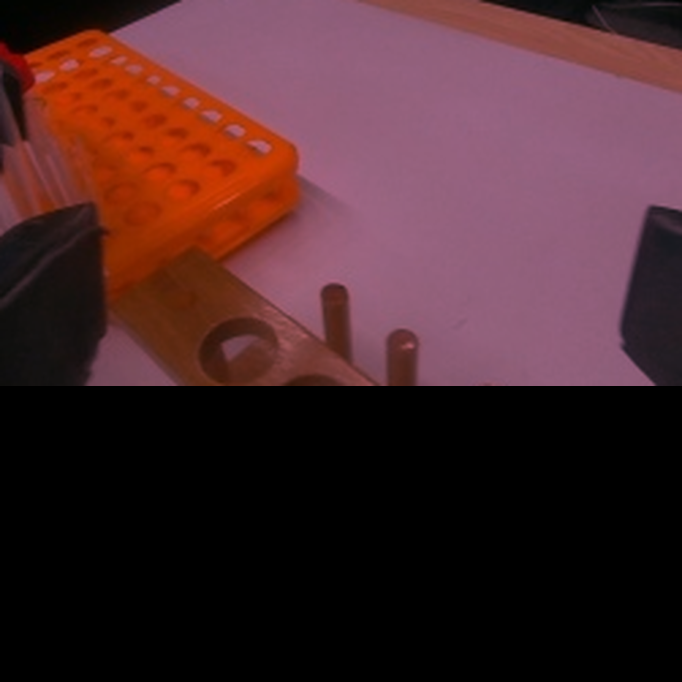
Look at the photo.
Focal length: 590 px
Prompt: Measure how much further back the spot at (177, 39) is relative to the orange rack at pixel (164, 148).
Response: about 214 mm

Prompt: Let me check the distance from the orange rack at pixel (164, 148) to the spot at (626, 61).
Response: about 356 mm

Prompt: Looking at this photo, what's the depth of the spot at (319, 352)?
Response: about 162 mm

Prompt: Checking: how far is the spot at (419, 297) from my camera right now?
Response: about 284 mm

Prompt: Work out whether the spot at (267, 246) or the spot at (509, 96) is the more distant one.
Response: the spot at (509, 96)

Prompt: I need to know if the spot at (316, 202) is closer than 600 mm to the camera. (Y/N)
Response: Y

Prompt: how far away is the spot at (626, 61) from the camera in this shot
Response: about 466 mm

